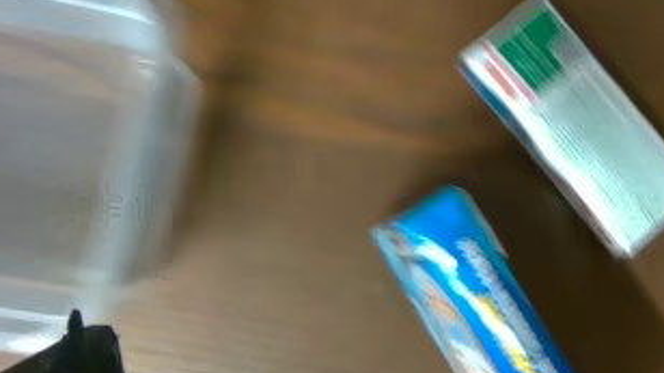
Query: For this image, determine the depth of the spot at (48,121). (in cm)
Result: around 35.3 cm
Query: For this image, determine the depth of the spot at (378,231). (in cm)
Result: around 34.0 cm
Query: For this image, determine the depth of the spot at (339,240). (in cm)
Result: around 34.2 cm
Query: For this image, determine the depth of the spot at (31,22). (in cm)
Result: around 35.7 cm
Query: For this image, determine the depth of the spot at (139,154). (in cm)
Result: around 35.0 cm
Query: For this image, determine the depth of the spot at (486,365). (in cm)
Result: around 24.1 cm
